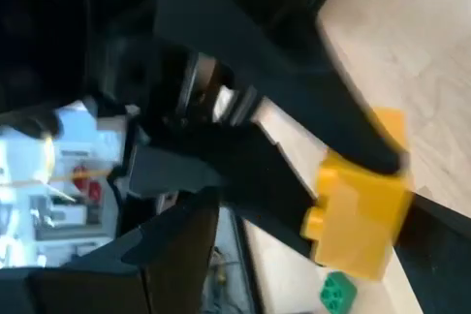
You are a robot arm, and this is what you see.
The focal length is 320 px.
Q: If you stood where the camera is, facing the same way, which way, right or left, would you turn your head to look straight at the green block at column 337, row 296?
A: right
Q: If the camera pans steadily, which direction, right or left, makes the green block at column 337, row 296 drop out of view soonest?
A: left
